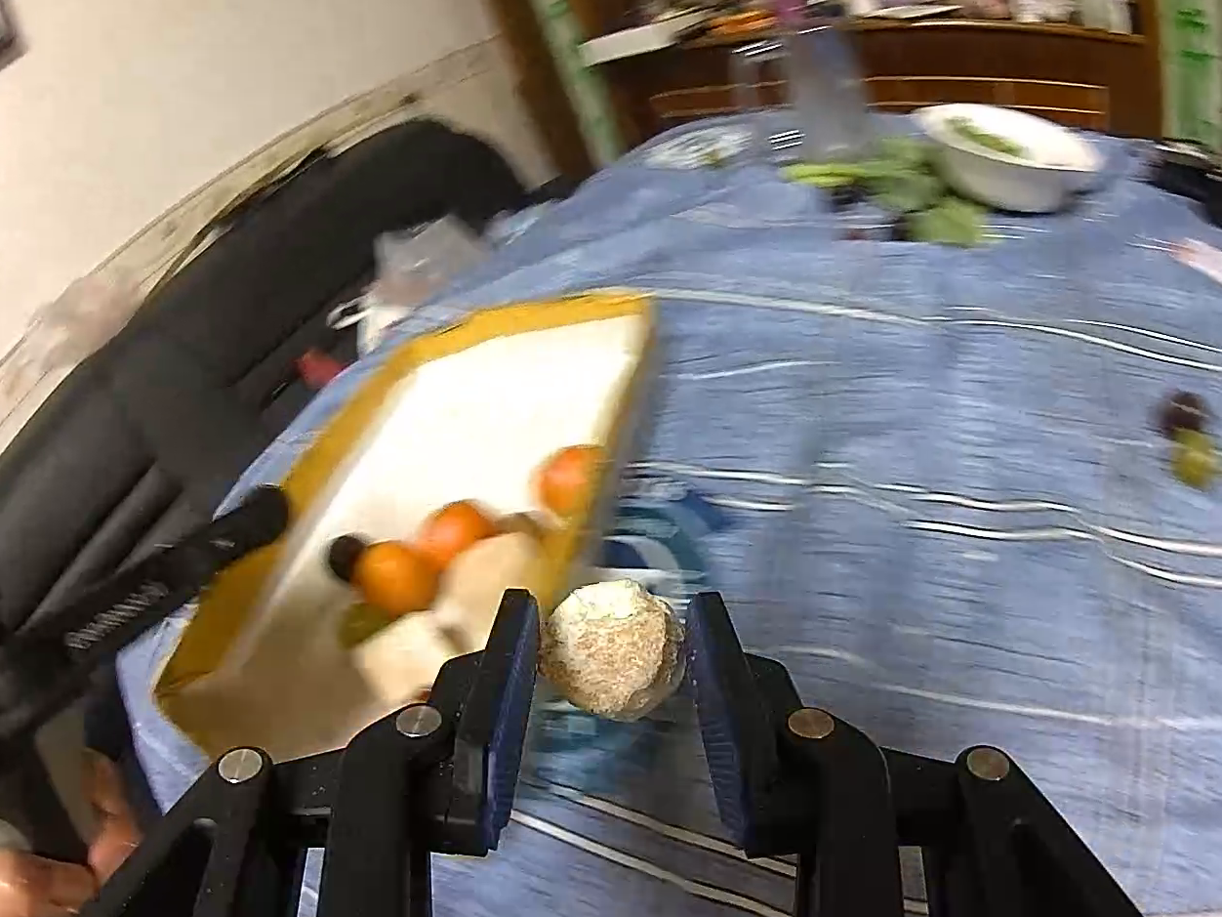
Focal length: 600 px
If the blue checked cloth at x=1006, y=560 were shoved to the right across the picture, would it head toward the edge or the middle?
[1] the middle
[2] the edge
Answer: [2] the edge
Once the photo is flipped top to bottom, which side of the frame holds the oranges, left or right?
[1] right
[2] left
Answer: [2] left
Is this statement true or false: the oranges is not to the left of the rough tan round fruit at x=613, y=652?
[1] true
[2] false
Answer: [2] false
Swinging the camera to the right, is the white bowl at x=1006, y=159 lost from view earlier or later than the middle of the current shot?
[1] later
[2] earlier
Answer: [1] later
